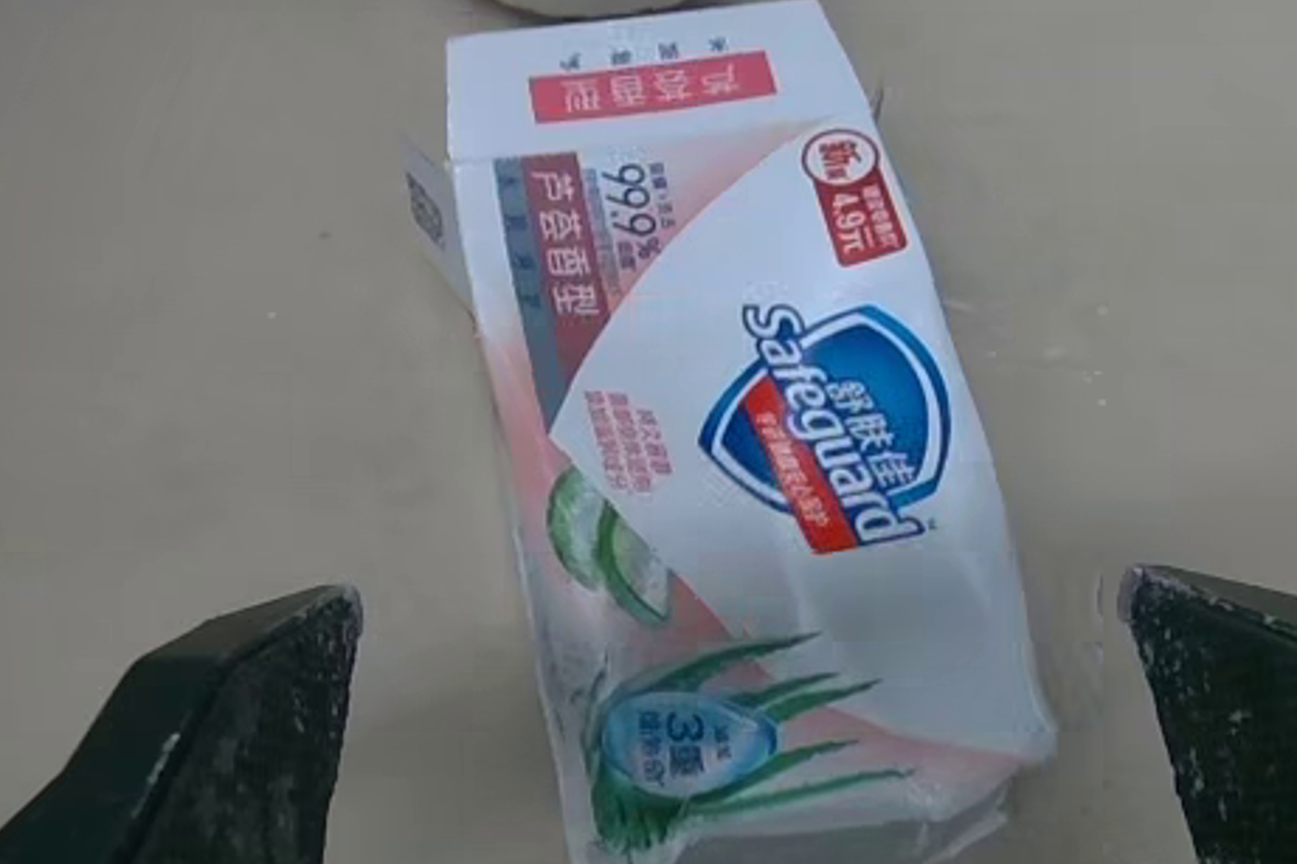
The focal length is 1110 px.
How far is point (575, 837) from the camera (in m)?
0.125
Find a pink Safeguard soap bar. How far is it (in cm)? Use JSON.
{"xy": [794, 690], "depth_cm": 11.6}
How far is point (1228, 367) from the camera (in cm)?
16.8
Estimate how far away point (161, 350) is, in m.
0.169
